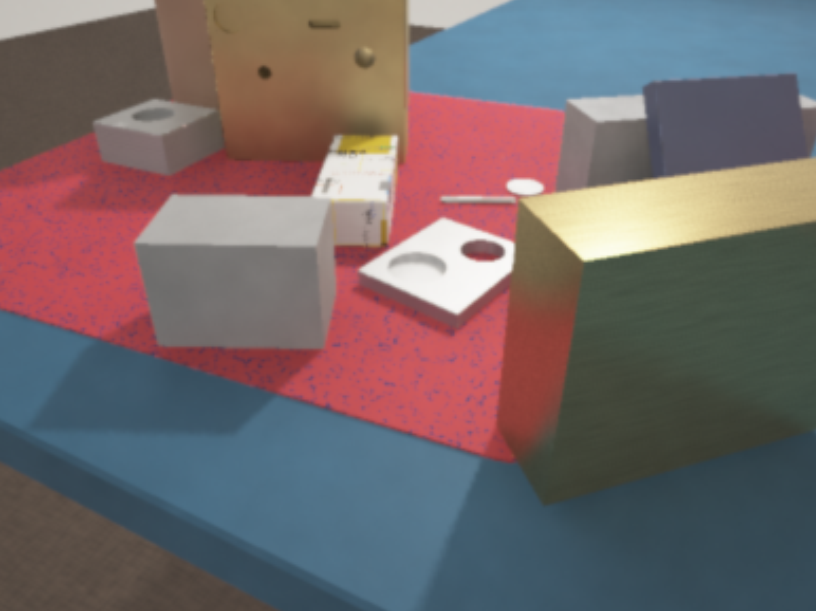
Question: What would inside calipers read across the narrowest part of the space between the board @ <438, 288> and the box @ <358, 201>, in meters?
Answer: 0.012 m

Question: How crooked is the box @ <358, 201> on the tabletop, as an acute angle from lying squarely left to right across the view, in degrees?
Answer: 88°

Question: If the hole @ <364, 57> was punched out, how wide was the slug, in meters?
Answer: 0.014 m

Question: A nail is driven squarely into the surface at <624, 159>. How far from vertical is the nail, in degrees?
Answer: 90°

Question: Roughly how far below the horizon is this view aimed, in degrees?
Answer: 35°

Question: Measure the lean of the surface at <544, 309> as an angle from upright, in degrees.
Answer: 0°

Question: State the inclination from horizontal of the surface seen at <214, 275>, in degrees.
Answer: 90°

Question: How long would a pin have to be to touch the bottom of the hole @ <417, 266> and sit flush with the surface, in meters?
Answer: 0.005 m

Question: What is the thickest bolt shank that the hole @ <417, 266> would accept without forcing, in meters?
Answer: 0.031 m

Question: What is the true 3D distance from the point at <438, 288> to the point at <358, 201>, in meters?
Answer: 0.073 m

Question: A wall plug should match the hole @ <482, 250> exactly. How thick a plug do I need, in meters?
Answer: 0.025 m

